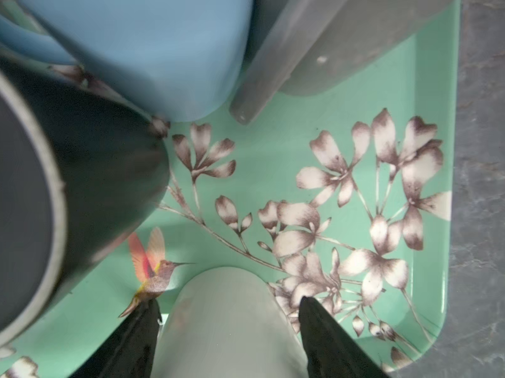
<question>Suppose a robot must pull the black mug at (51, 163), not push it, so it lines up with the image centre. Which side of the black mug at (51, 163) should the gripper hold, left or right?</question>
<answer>Right</answer>
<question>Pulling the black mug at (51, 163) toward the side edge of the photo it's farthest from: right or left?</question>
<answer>Right</answer>
